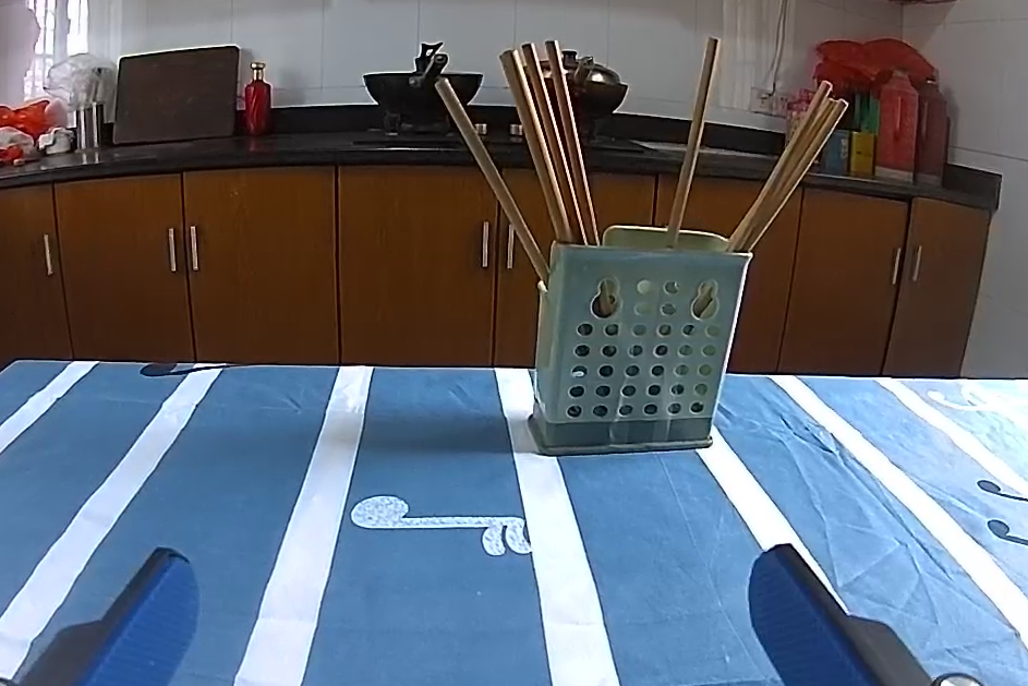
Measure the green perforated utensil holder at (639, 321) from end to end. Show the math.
Physical size ≈ 15.2 cm
Edges: (632, 450), (648, 228)
Size in pixels = √((648 − 632)² + (450 − 228)²) = 223 px
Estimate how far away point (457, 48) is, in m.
1.873
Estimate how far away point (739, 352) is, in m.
1.685
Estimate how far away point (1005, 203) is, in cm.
151.0
